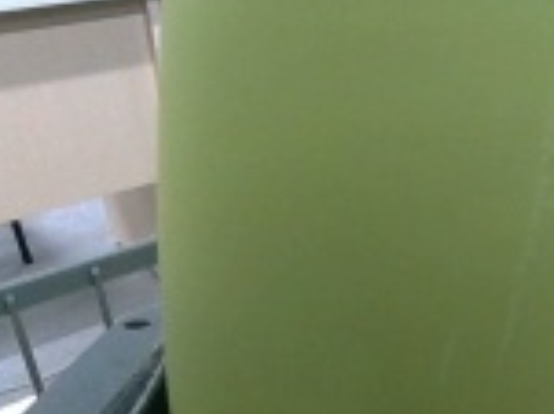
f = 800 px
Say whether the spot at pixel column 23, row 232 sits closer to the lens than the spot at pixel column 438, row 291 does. no
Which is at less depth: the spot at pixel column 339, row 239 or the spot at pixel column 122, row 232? spot at pixel column 339, row 239
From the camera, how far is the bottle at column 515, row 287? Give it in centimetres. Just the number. 5.3
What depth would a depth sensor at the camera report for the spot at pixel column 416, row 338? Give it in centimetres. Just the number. 5.6
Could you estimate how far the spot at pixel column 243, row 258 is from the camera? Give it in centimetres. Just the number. 6.2
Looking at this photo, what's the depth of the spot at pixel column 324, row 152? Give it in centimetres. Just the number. 5.6
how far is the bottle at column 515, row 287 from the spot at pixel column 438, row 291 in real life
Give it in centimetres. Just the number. 0.5
